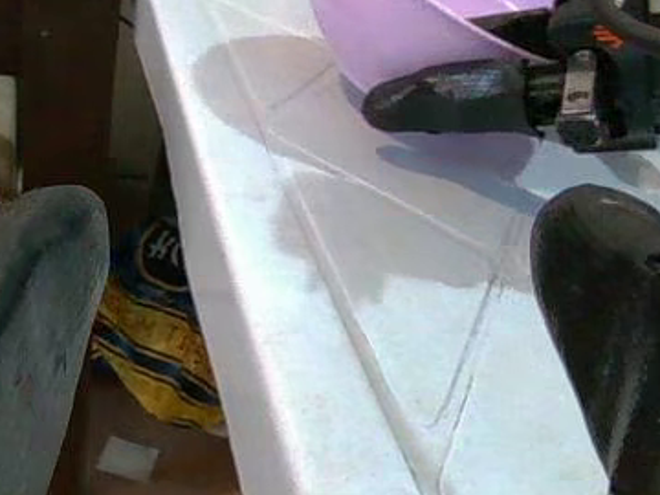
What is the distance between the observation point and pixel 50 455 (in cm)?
8.3

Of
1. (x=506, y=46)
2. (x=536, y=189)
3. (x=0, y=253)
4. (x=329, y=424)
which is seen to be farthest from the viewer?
(x=536, y=189)

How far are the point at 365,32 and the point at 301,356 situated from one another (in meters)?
0.129

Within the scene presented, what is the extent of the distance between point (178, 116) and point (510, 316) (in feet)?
0.514

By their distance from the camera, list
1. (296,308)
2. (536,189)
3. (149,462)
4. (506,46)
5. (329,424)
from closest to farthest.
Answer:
1. (329,424)
2. (296,308)
3. (506,46)
4. (536,189)
5. (149,462)

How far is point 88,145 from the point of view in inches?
19.72

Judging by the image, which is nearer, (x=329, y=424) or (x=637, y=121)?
(x=329, y=424)

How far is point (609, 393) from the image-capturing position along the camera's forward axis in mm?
86

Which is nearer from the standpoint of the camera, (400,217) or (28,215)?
(28,215)

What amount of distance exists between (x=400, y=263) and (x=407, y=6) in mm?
87

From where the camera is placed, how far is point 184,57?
32.9cm

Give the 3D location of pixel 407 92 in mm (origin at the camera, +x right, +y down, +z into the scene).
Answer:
(27, -55, 263)

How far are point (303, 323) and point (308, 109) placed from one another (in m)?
0.131

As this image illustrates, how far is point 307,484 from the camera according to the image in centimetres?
17.0

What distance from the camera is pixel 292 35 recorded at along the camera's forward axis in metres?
0.378

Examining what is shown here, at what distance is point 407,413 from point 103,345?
75.0 centimetres

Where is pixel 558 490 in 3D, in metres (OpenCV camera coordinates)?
(0.051, 0.054, 0.178)

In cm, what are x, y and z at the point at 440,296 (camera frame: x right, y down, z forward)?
(3.3, 1.4, 22.7)

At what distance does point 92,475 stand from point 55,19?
25.28 inches

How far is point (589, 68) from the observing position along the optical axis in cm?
22.1

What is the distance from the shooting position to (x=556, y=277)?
97 millimetres

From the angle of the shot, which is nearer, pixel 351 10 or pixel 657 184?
pixel 351 10

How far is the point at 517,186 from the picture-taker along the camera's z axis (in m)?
0.297
